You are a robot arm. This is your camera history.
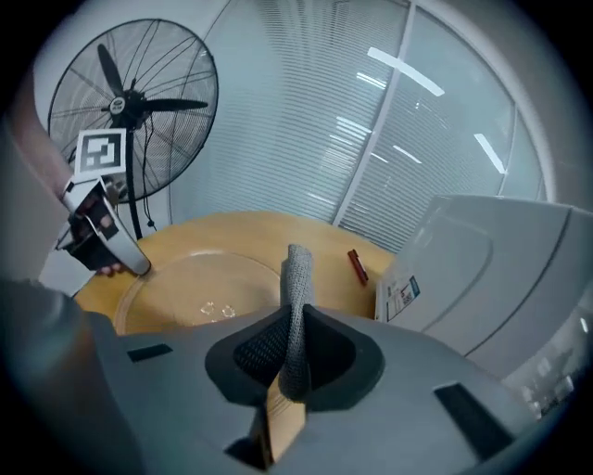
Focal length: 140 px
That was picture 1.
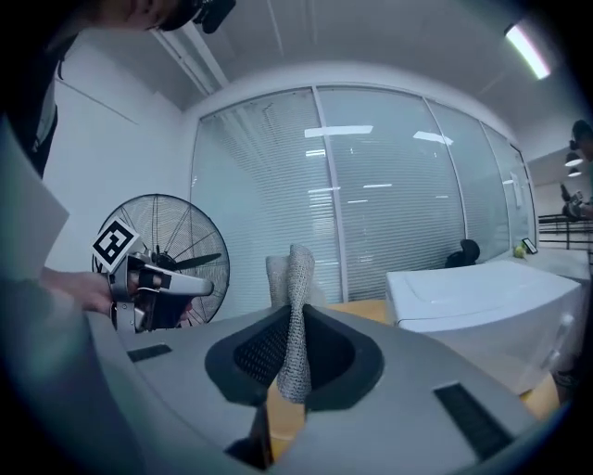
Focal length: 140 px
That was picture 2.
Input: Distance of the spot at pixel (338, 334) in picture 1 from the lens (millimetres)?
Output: 63
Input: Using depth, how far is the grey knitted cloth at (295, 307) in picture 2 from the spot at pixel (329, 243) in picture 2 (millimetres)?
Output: 771
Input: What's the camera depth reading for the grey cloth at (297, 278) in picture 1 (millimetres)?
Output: 108
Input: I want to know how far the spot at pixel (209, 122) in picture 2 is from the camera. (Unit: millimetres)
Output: 958
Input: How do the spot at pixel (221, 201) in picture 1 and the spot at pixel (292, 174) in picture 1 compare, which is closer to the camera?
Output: spot at pixel (292, 174) in picture 1
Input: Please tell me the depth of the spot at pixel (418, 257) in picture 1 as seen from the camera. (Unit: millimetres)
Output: 183
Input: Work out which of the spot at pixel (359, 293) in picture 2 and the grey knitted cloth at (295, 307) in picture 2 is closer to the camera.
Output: grey knitted cloth at (295, 307) in picture 2
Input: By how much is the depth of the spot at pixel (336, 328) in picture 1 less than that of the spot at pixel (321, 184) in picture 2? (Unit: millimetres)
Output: 782
